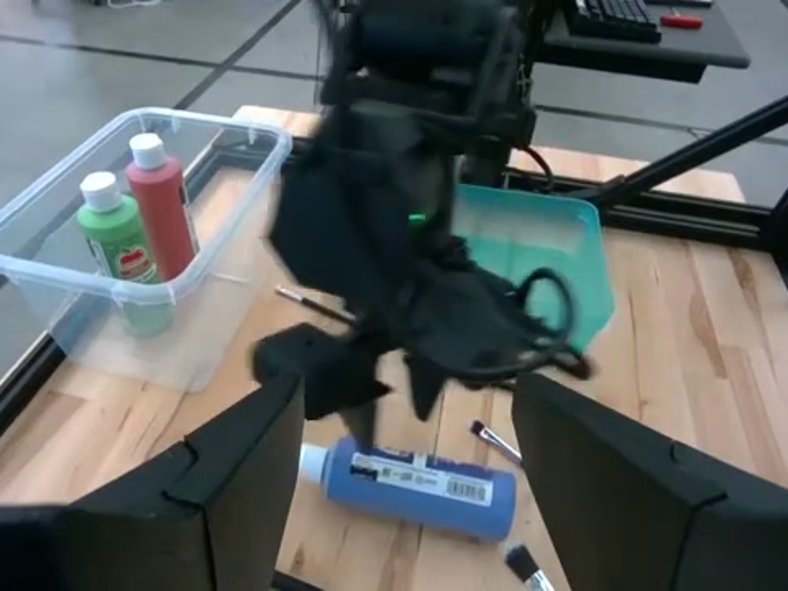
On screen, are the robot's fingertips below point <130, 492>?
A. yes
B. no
B
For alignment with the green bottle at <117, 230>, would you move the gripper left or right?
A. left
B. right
A
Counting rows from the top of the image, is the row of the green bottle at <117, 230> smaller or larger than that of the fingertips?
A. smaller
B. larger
A
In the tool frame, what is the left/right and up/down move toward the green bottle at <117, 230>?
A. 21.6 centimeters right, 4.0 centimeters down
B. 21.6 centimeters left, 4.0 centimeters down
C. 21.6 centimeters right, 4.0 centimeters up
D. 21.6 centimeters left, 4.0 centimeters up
B
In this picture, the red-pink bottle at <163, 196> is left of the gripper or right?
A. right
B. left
B
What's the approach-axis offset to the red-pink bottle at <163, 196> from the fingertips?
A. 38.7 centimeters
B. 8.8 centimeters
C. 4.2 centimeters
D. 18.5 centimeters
A
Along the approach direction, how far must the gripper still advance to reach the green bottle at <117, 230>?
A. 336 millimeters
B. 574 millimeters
A
